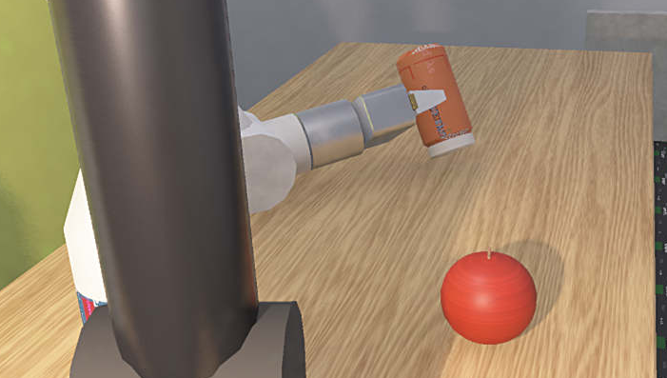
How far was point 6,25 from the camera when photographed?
122.3 cm

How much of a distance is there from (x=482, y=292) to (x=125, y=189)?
0.371 m

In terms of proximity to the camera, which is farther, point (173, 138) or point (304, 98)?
point (304, 98)

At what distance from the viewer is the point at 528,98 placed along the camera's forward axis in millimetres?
1285

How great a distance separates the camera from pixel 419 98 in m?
0.970

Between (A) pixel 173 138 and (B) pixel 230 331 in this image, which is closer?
(A) pixel 173 138

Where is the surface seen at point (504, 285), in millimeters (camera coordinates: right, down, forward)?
(135, 76, 647)

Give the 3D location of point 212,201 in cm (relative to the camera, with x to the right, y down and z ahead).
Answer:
(-5.2, 0.5, 35.8)

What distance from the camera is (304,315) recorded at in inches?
29.20

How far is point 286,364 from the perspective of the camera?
401mm

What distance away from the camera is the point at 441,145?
999mm

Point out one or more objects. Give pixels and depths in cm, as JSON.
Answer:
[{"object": "jar", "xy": [445, 116], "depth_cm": 99.4}]

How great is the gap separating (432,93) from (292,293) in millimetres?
333

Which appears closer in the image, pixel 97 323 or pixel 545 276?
pixel 97 323

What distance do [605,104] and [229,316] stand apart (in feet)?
3.250

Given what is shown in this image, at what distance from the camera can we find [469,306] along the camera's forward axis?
0.650m

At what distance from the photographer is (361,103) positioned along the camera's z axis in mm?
948

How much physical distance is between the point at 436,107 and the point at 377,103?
0.091 metres
